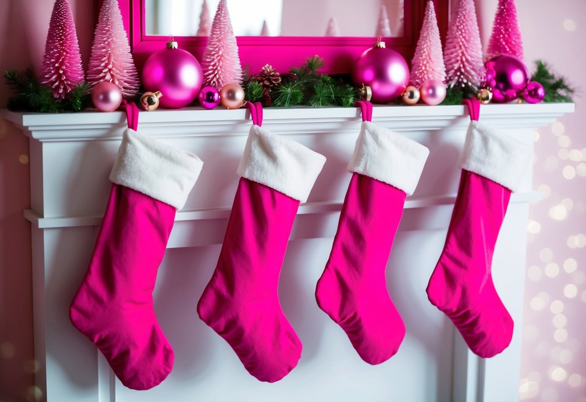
Out of the white fur cuff located at (155, 168) and the pink stocking located at (135, 258), the one that is bigger in person is the pink stocking.
Measured across, the large pink ornament located at (173, 76) comes to 0.10 meters.
From where the picture was taken, the pink stocking located at (135, 258) is about 1.44 meters away.
